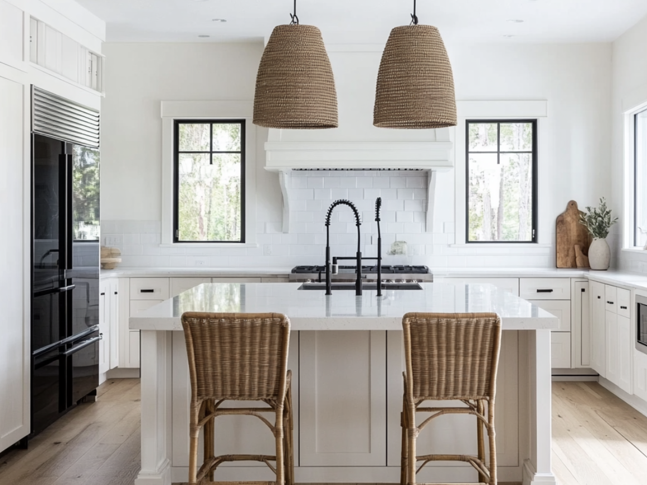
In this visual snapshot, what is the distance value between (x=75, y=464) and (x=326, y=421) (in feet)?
4.90

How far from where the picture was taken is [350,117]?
5.34m

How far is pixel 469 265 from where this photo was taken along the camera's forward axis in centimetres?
575

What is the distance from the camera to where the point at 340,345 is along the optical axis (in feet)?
10.2

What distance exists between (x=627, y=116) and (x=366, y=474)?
392cm

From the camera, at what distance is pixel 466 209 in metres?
5.78

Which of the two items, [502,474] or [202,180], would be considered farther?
[202,180]

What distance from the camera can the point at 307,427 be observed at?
10.3ft

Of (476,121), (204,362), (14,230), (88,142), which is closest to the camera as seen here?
(204,362)

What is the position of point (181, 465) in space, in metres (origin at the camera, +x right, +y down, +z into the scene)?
(-0.69, 1.10, 3.19)

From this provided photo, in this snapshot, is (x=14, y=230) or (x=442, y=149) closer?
(x=14, y=230)

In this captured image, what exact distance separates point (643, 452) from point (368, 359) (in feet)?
5.97

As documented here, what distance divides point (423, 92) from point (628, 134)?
343 cm

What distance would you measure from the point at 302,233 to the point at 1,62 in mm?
2859

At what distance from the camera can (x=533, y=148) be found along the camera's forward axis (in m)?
5.76

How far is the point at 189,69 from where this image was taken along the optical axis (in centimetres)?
588

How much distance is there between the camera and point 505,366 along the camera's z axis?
3.13m

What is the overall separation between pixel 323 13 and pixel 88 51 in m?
1.76

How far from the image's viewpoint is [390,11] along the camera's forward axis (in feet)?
15.8

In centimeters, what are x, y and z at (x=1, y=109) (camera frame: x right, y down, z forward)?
(-178, -74, 368)

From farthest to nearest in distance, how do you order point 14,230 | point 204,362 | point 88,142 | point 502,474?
point 88,142 > point 14,230 > point 502,474 > point 204,362

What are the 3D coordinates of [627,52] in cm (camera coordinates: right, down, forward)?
(257, -161, 521)

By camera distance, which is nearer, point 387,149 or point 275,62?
point 275,62
